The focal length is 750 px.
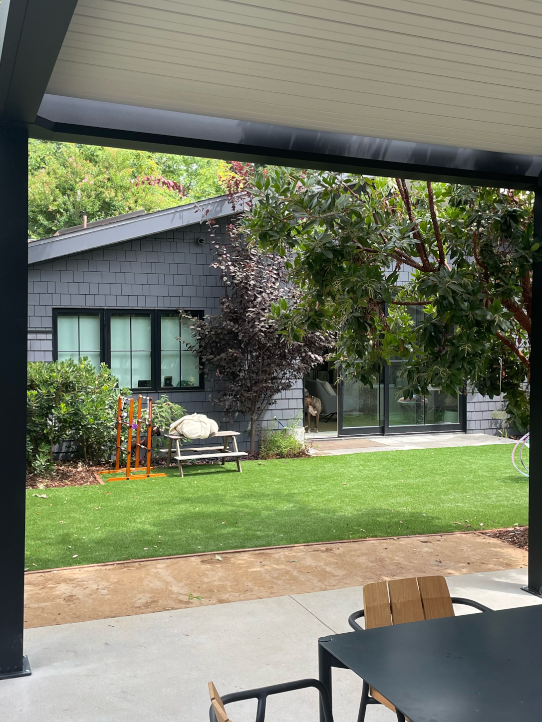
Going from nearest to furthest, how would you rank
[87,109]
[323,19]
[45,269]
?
[323,19]
[87,109]
[45,269]

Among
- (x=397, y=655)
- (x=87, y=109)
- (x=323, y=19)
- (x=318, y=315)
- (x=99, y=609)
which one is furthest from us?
(x=318, y=315)

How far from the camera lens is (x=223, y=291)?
39.1 ft

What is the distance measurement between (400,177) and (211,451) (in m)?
6.83

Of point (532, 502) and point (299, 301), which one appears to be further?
point (299, 301)

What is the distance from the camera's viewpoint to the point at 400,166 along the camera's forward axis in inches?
188

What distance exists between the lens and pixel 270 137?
447cm

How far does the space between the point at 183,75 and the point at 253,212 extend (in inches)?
97.5

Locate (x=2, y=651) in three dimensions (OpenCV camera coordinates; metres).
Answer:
(-1.39, 1.51, 4.01)

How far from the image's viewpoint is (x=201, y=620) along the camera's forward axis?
4789mm

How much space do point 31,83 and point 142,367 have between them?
8597 millimetres

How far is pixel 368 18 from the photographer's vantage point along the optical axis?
2975mm

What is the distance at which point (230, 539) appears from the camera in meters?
6.87

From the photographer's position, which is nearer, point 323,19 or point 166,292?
point 323,19

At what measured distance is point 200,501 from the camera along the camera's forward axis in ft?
27.8

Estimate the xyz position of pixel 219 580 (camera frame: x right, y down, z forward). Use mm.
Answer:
(-382, 1635, 5670)

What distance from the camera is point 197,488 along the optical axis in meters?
9.21

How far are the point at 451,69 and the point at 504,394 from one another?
3.30 meters

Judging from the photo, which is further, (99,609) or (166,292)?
(166,292)

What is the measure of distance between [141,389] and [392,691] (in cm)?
981

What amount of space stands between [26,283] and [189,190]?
29.3 m

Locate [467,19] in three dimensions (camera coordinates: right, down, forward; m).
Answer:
(0.79, -1.37, 2.98)

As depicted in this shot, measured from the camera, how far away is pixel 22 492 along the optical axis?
404cm
